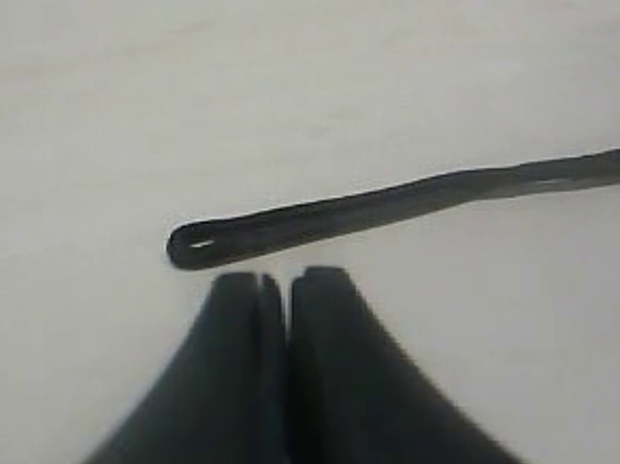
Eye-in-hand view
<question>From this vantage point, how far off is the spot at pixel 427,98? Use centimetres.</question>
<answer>48.1</answer>
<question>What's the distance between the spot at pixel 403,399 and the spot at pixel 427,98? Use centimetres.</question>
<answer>40.3</answer>
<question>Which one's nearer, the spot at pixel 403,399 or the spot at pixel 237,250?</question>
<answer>spot at pixel 403,399</answer>
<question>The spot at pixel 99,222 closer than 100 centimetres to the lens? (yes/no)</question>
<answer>yes</answer>
